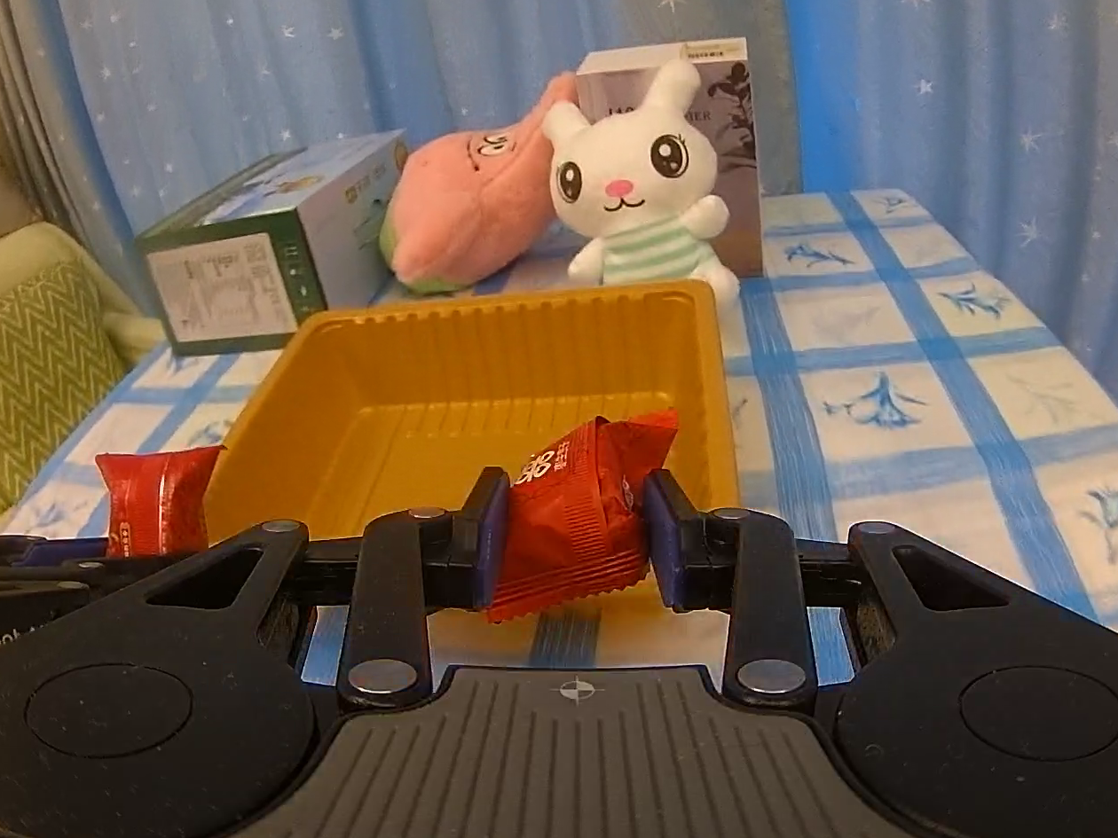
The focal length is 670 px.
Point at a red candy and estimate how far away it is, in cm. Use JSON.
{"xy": [156, 490], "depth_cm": 18.0}
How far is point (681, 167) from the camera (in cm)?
43.8
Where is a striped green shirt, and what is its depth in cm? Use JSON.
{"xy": [658, 251], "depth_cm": 45.0}
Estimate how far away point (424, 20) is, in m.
0.772
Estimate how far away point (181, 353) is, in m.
0.577
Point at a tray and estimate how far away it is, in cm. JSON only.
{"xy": [382, 411], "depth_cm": 44.5}
